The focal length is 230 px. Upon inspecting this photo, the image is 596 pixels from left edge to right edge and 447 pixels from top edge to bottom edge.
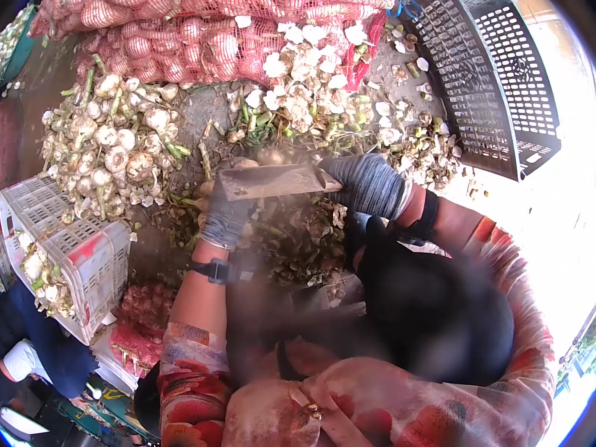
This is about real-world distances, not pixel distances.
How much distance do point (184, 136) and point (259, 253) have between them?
13.03 inches

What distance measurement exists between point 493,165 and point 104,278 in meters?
1.017

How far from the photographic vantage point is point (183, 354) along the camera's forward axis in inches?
9.45

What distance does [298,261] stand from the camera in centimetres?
53.9

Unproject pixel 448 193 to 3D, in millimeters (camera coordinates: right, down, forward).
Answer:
(404, -83, 516)

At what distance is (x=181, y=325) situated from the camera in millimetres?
261

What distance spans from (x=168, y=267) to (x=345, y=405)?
1.994 feet

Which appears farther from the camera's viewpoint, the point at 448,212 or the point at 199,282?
the point at 199,282

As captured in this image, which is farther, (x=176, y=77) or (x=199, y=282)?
(x=176, y=77)

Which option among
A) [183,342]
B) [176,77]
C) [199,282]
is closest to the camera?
[183,342]

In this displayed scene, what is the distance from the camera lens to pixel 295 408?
0.163 meters

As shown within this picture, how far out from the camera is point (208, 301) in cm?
29.5

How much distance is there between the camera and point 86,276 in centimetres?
35.9

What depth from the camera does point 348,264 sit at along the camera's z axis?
51.9 centimetres

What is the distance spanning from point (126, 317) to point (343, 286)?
0.714 meters

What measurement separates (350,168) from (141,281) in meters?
0.711

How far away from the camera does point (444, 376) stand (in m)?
0.290

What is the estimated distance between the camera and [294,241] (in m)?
0.505

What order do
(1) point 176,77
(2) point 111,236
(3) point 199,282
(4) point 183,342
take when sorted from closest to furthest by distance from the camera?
1. (4) point 183,342
2. (3) point 199,282
3. (1) point 176,77
4. (2) point 111,236

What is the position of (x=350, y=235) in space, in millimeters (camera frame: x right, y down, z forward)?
(115, 25, 497)

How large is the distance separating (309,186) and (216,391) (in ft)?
0.991

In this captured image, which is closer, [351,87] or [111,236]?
[351,87]

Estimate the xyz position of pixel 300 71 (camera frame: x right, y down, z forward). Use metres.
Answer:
(0.010, -0.282, 0.356)
